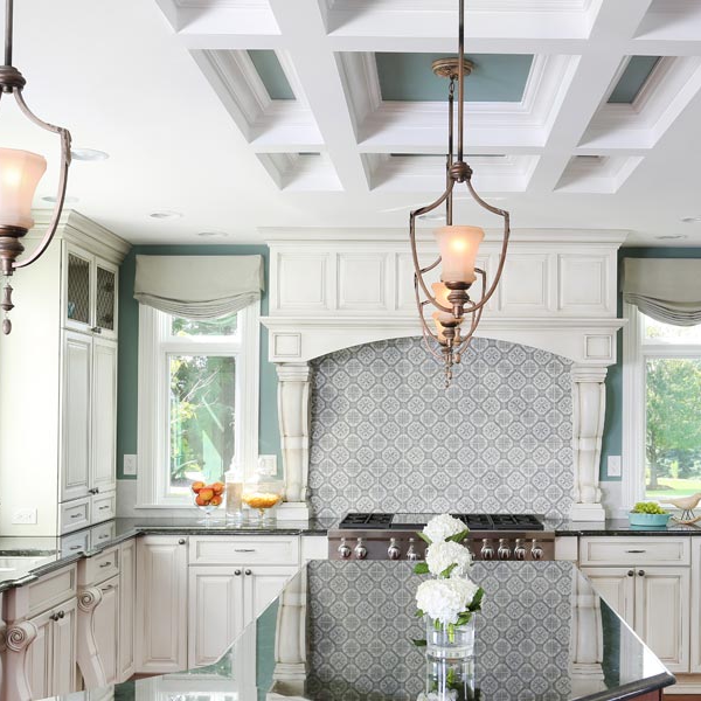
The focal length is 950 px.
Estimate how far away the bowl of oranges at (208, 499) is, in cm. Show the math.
Edge pixels: (206, 481), (206, 523)
True size ≈ 24.3 cm
Apparent size = 523 - 481 = 42 px
Depth = focal length · true size / apparent size = 950 · 24.3 / 42 = 549.6 cm
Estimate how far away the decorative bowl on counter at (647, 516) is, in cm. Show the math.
Edge pixels: (628, 515), (671, 516)
True size ≈ 24.4 cm
Apparent size = √((671 - 628)² + (516 - 515)²) = 43 px
Depth = focal length · true size / apparent size = 950 · 24.4 / 43 = 539.1 cm
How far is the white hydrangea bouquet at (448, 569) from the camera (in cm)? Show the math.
Edge pixels: (447, 513), (450, 639)
True size ≈ 30.6 cm
Apparent size = √((450 - 447)² + (639 - 513)²) = 126 px
Depth = focal length · true size / apparent size = 950 · 30.6 / 126 = 230.7 cm
